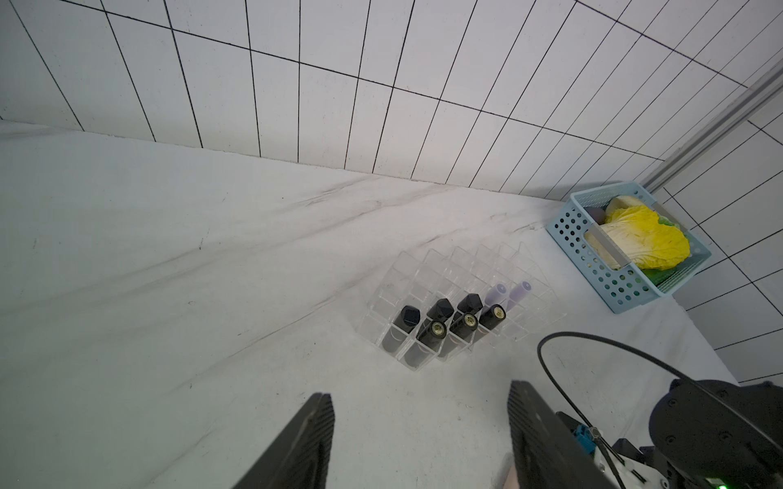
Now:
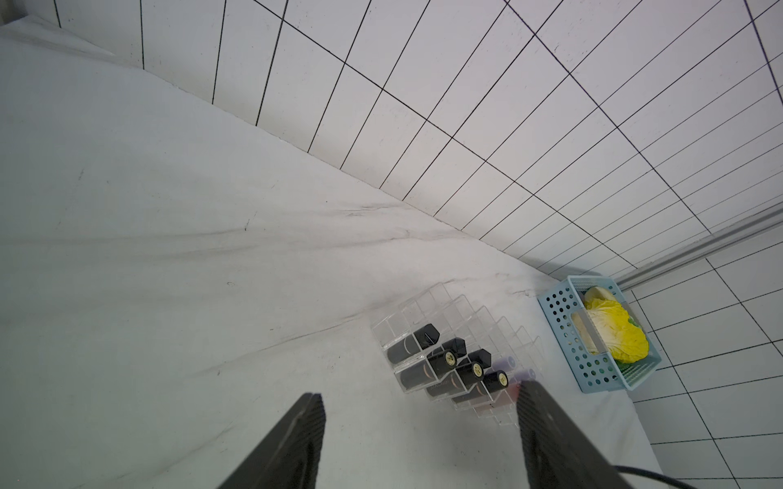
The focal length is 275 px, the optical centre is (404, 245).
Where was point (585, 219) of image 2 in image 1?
[579, 125]
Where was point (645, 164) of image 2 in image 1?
[630, 32]
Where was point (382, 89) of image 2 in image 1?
[299, 63]
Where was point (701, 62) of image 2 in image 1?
out of view
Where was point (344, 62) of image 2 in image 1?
[249, 49]
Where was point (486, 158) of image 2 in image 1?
[439, 96]
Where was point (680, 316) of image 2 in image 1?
[727, 199]
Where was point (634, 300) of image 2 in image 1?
[669, 197]
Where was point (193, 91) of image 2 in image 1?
[133, 135]
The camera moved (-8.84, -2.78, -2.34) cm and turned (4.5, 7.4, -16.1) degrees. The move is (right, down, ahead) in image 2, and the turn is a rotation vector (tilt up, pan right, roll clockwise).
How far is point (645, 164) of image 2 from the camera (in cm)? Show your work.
Same point in image 1: (630, 32)
Lens distortion: small, but non-square pixels can throw off triangulation
Depth by eye ≈ 48.6 cm
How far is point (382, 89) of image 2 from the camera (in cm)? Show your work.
Same point in image 1: (299, 63)
Lens distortion: small, but non-square pixels can throw off triangulation
Depth by eye ≈ 38.5 cm
